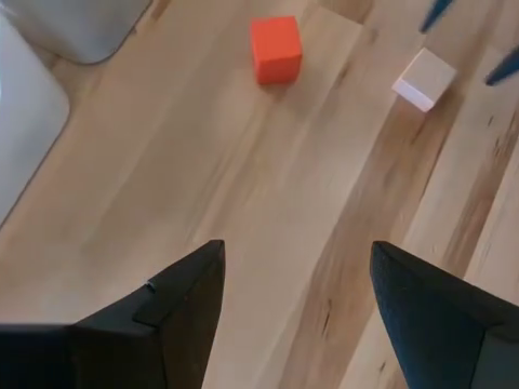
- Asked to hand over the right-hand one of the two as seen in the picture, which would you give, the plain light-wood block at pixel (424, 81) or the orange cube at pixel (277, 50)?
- The plain light-wood block
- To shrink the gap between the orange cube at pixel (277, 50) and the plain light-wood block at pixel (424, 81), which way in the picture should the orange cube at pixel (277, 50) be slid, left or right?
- Right
